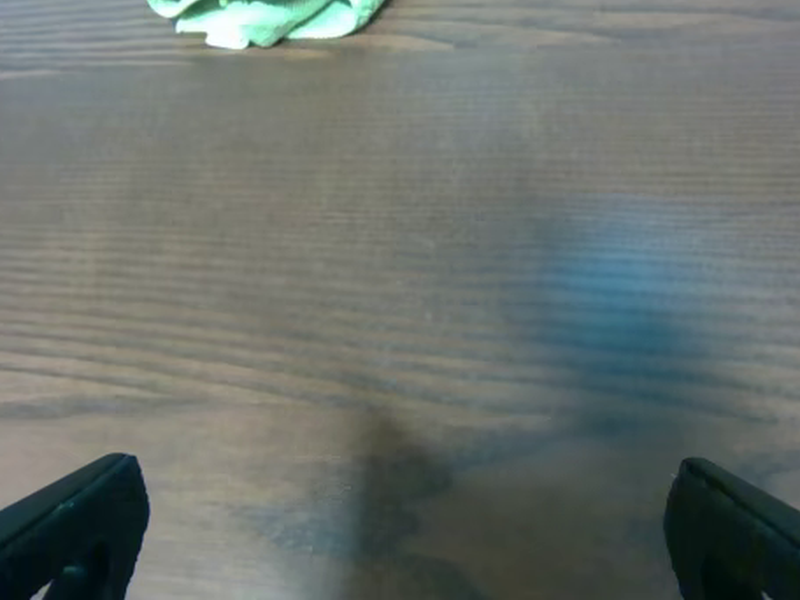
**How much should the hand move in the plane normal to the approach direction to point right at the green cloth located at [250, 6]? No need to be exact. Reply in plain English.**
Shift 8 cm left and 7 cm up.

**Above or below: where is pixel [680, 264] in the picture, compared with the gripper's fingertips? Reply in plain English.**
Pixel [680, 264] appears above the gripper's fingertips in the picture.

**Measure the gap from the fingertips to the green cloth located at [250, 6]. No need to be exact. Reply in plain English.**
Close to 27 cm.

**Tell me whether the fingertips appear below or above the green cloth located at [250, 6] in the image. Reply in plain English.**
The fingertips appear below the green cloth located at [250, 6] in the image.

